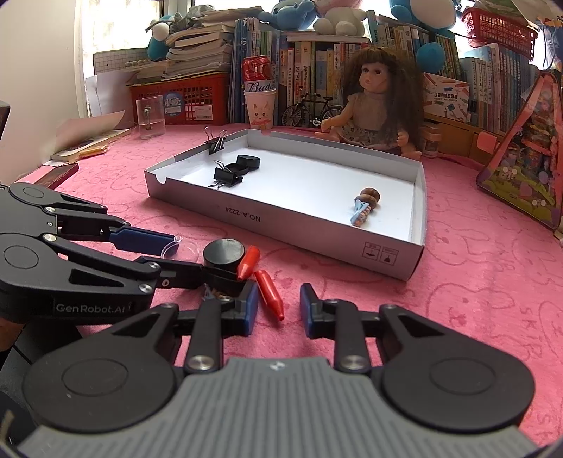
- From where this photo was taken, how far away is the surface at (185,432) (cm)? Number only.
= 3.4
- I want the one farther from the camera, the surface at (216,64) or the surface at (156,229).
= surface at (216,64)
- how far away is the surface at (219,22) from the camera in this shot
I need it in cm. Number only.
= 57.2
- Depth of the surface at (130,268) from the viewer (cm)? Number only.
= 11.7
- How far would I have to move to get from the surface at (185,432) to the surface at (164,261) in a straight line (cm)? Number only.
= 12.5
- Depth of the surface at (164,261) from the viewer (cm)? Number only.
= 14.7
- What's the 3D distance the surface at (230,322) to the surface at (219,22) (cm)? Number only.
= 79.2
- How far off is the surface at (156,229) from the surface at (216,64) (cm)? Number only.
= 52.4
